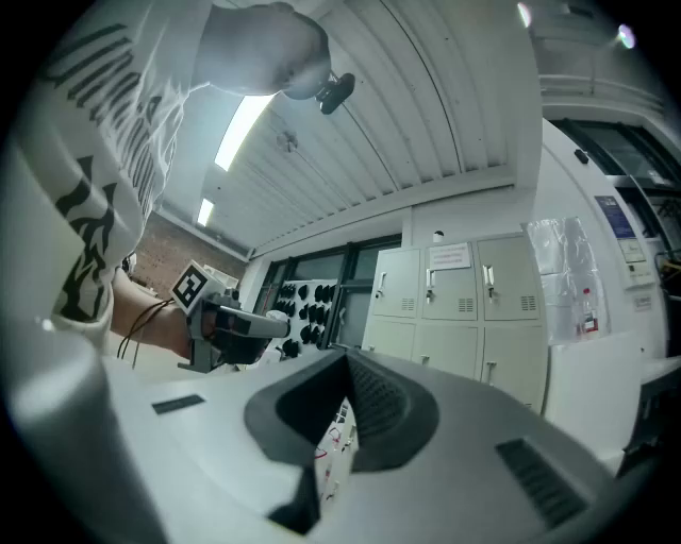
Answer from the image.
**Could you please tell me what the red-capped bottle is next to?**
The pale metal lockers

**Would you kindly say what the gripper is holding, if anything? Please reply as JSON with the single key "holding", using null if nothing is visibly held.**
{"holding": null}

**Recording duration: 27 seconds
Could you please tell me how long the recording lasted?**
27 seconds

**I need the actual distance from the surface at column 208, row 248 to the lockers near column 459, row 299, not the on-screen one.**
5.28 m

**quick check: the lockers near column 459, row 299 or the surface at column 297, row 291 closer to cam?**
the lockers near column 459, row 299

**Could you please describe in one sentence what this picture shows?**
A tilted fisheye view from a gripper's camera shows a person in a white patterned top wearing a wrist device with a square black-and-white marker, in a room with pale metal lockers, windows and a ribbed ceiling.

